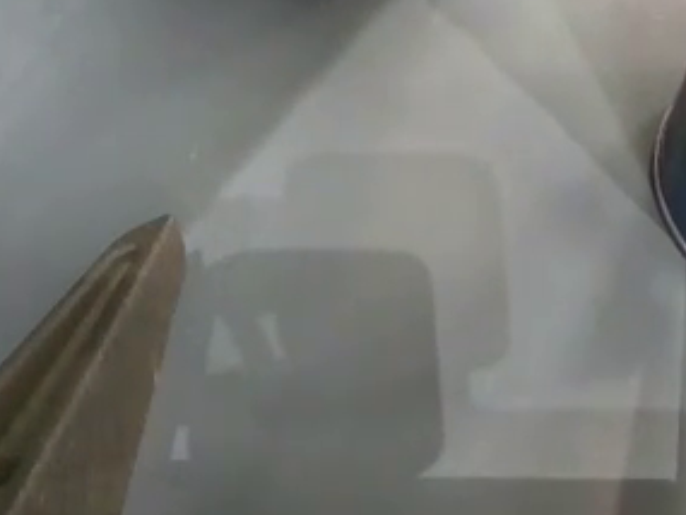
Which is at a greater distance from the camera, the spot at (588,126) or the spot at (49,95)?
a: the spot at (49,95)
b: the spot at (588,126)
a: the spot at (49,95)
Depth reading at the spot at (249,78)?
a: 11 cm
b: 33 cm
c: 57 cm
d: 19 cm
d: 19 cm
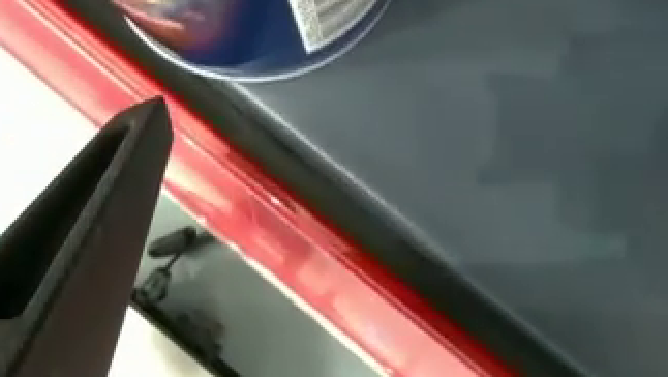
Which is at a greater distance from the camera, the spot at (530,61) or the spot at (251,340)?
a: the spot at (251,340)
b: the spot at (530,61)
a: the spot at (251,340)
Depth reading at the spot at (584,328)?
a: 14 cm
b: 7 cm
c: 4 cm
a: 14 cm
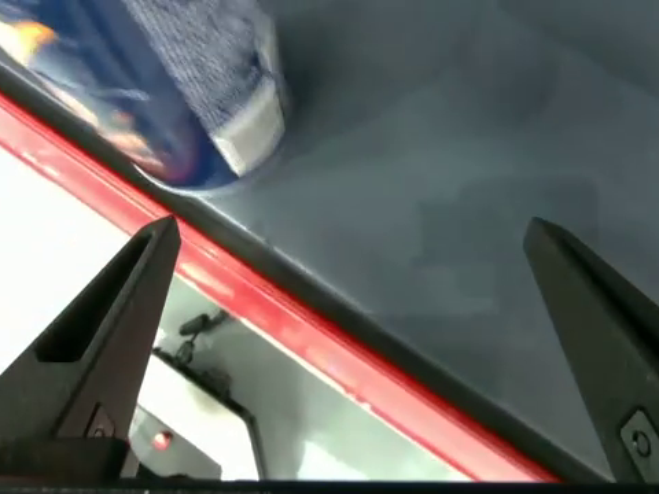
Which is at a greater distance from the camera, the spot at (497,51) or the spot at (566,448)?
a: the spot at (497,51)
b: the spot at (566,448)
a: the spot at (497,51)
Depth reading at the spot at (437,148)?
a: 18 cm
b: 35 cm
a: 18 cm
